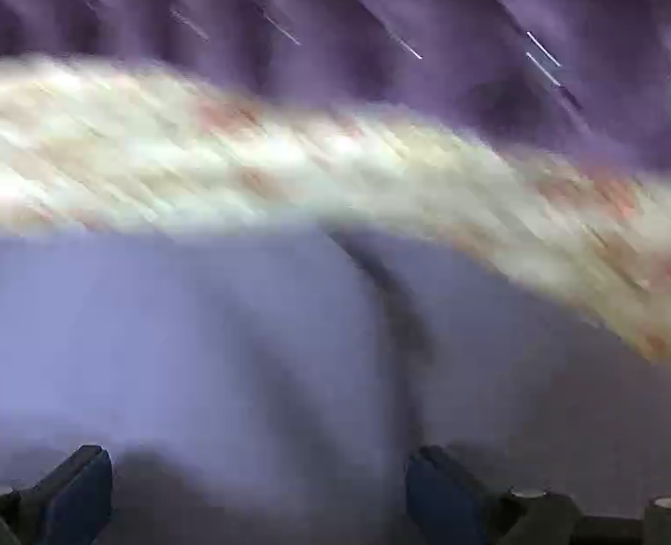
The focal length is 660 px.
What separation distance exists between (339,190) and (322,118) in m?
0.101

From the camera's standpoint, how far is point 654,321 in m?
0.236

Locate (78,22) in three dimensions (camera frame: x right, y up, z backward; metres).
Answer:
(-0.227, 0.231, -0.540)

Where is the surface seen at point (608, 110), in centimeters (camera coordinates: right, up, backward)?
(14.9, 8.8, -33.1)

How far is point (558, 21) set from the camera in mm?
329

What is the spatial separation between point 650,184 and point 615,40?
7.7cm

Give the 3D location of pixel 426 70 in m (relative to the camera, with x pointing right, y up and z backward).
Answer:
(0.057, 0.123, -0.390)

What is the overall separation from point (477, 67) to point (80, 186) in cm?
23.6

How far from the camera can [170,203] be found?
0.325 m

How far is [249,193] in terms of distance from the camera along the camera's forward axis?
13.02 inches

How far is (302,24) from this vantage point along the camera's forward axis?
0.435 meters

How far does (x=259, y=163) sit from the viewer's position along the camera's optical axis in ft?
1.167

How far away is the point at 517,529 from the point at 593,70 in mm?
307

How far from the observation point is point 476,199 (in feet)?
1.044

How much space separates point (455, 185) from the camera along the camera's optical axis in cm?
33.0

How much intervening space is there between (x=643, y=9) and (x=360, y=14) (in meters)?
0.180

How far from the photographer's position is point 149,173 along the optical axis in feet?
1.173
